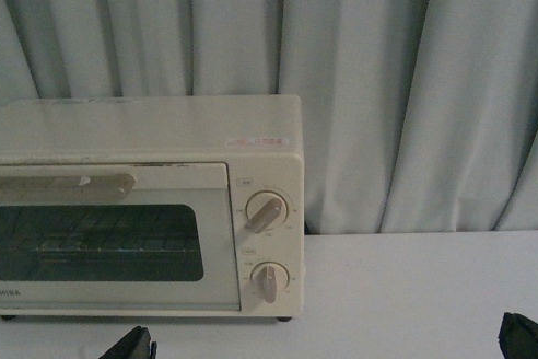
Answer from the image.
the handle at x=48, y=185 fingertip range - 32.0 centimetres.
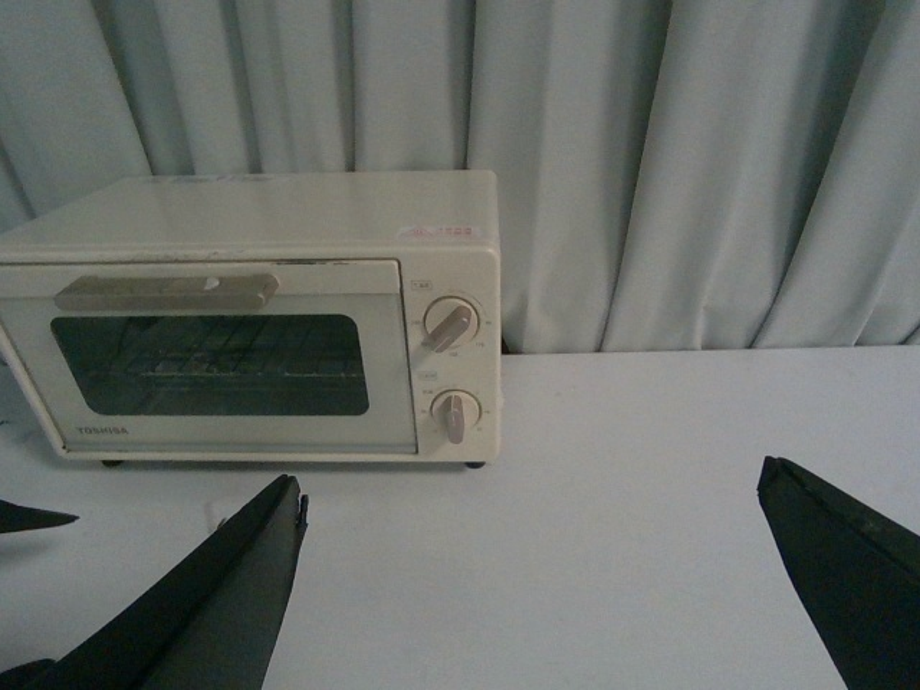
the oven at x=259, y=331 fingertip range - 34.2 centimetres.
